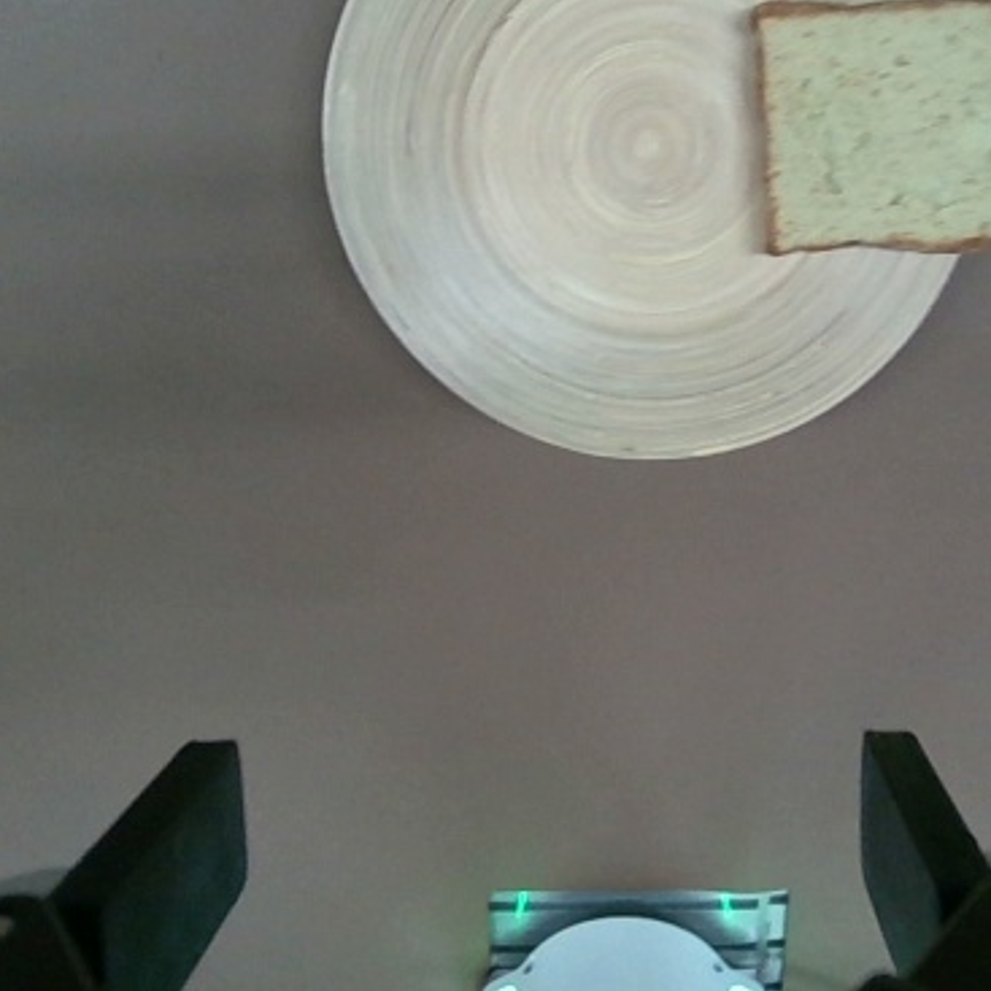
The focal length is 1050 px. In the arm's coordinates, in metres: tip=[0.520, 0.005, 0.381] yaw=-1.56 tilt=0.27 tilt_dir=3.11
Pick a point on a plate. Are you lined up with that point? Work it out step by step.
Plate: at (541, 103)
Spot straight below the gripper: (609, 220)
Error right in the image: about -0.031 m
Error up in the image: about 0.057 m
Image right, in the arm's axes = (cos(yaw), sin(yaw)) = (cos(-1.56), sin(-1.56)) = (0.011, -1.000)
Image up, in the arm's axes = (-sin(yaw), cos(yaw)) = (1.000, 0.011)
Move = error right * image right + error up * image up = -0.031 * (0.011, -1.000) + 0.057 * (1.000, 0.011) = (0.057, 0.032) m
Goal = tip + move = (0.520, 0.005) + (0.057, 0.032) = (0.577, 0.037) m
Length of the move = sqrt(0.057^2 + 0.032^2) = 0.065 m
Lined up (within 0.02 m)? 0.065 >= 0.02, so no
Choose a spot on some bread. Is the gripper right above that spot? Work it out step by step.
Bread: at (930, 120)
Spot straight below the gripper: (609, 220)
Error right in the image: about 0.144 m
Error up in the image: about 0.052 m
Image right, in the arm's axes = (cos(yaw), sin(yaw)) = (cos(-1.56), sin(-1.56)) = (0.011, -1.000)
Image up, in the arm's axes = (-sin(yaw), cos(yaw)) = (1.000, 0.011)
Move = error right * image right + error up * image up = 0.144 * (0.011, -1.000) + 0.052 * (1.000, 0.011) = (0.054, -0.143) m
Goal = tip + move = (0.520, 0.005) + (0.054, -0.143) = (0.574, -0.138) m
Length of the move = sqrt(0.054^2 + (-0.143)^2) = 0.153 m
Lined up (within 0.02 m)? 0.153 >= 0.02, so no
